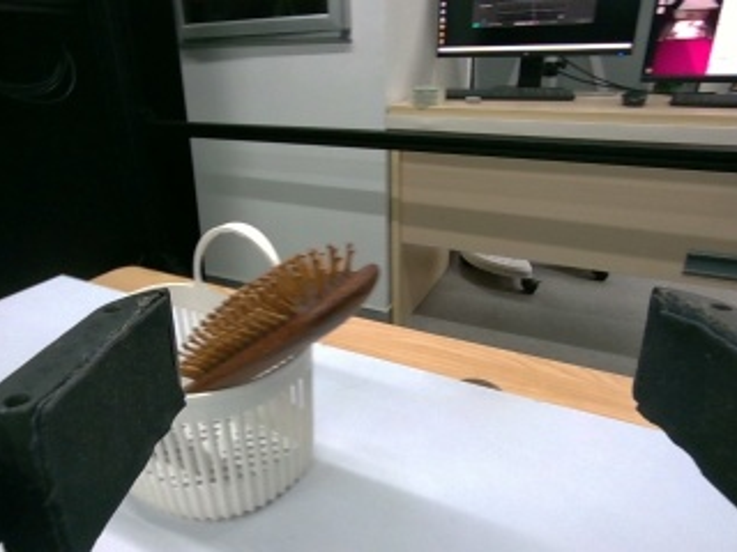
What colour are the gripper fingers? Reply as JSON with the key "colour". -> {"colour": "black"}
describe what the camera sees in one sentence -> A wooden hairbrush sits on a white plastic basket on a white-covered table, between two black gripper fingers, with a desk and monitors in the background.
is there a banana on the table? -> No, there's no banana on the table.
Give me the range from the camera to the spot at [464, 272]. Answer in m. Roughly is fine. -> Close to 2.1 metres.
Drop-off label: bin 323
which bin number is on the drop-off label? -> The drop-off label says bin 323.
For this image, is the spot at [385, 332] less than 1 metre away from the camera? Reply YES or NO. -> YES
